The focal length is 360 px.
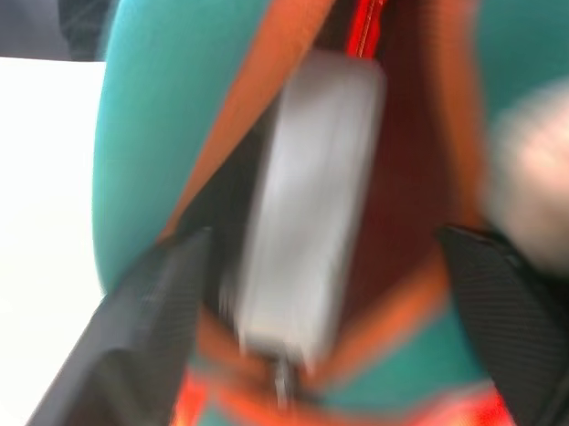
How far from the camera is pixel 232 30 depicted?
6.2cm

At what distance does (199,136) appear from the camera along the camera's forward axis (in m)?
0.073

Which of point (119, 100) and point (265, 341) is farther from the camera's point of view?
point (265, 341)

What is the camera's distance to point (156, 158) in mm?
74

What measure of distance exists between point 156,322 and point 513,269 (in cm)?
6.6

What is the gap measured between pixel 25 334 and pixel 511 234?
267 mm

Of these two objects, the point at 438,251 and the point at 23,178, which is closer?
the point at 438,251

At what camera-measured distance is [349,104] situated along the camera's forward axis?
91 millimetres

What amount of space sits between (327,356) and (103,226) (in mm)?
71

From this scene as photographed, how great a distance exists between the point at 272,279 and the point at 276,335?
16 millimetres

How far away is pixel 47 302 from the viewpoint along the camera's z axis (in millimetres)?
240

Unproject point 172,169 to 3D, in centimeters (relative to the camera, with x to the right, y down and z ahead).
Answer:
(-2.4, -0.9, 7.5)

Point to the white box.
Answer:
[311,202]

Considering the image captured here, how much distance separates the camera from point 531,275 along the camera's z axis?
6.7cm

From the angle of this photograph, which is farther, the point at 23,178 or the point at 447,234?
the point at 23,178

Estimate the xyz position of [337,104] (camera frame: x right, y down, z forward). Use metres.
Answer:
(0.013, -0.027, 0.091)

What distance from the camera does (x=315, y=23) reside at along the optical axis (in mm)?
63

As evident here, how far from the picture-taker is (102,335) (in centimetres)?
5.8
